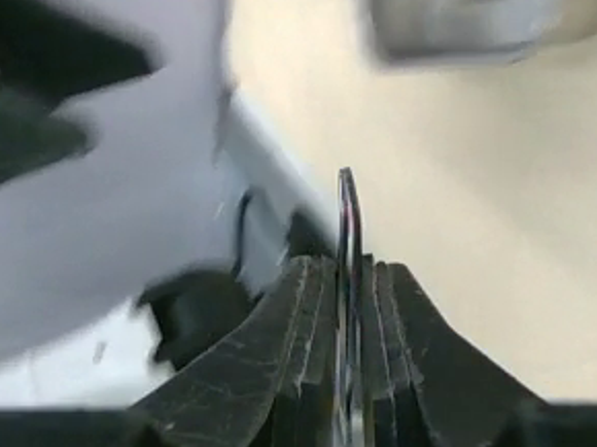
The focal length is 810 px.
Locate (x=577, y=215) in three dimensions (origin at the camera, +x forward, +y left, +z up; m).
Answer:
(0.371, -0.130, 0.004)

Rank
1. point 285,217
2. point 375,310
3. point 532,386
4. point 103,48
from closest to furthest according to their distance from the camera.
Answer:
point 375,310 → point 103,48 → point 532,386 → point 285,217

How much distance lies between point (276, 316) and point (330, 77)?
1.619 feet

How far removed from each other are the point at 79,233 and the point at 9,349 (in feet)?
0.522

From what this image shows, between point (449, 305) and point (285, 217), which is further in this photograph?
point (285, 217)

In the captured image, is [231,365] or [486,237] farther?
[486,237]

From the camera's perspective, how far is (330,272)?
0.133 m

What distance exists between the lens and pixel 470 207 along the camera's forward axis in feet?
1.479

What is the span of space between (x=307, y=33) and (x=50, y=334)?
0.493 m

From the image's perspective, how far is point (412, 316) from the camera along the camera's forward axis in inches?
4.27

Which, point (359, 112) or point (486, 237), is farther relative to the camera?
point (359, 112)

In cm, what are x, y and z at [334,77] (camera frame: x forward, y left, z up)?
(58.5, -2.7, 10.7)

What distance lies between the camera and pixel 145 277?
3.046 feet

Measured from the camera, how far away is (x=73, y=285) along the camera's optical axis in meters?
0.898

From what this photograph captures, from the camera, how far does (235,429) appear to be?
7.4 cm

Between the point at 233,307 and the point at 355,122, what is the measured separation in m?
0.152

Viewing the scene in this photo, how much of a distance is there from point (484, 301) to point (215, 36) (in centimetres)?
44.2

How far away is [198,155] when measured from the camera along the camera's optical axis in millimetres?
863

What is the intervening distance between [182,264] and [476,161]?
55.4cm

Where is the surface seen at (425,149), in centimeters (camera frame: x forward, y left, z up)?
(48.5, -7.7, 4.5)

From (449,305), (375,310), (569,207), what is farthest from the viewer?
(449,305)

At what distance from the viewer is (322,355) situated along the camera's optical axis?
0.100 m

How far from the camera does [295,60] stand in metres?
0.644
